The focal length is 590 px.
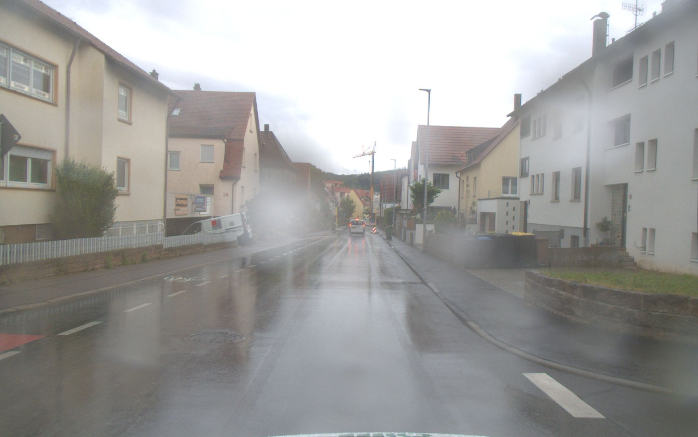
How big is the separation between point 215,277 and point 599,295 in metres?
36.7

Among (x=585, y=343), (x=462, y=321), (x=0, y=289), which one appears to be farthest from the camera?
(x=0, y=289)

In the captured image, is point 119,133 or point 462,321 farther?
point 119,133

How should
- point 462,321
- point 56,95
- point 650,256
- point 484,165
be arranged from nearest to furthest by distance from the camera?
1. point 462,321
2. point 650,256
3. point 56,95
4. point 484,165

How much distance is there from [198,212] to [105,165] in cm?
1231

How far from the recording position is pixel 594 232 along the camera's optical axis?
870 inches

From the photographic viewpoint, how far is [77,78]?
71.5 feet

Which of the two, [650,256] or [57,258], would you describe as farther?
[650,256]

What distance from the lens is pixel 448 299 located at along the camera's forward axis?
12.0 m

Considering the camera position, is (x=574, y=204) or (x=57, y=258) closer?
(x=57, y=258)

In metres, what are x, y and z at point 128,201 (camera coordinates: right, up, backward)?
(-9.37, 0.52, -24.29)

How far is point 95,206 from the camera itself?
20.6 m

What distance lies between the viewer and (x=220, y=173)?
4218 cm

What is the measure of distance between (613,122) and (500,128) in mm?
28576

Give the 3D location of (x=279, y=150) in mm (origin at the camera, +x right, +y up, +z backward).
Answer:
(-8621, 7001, -67356)

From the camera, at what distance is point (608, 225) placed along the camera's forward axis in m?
21.7

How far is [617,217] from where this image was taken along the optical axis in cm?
2167

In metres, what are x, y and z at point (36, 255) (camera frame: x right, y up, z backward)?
(-6.89, -0.84, -12.71)

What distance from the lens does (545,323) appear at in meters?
8.49

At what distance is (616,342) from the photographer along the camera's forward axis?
7.38 m

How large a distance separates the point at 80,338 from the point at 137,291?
12.2 feet

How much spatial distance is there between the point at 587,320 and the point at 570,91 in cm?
1876

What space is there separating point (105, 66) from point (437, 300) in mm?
16414
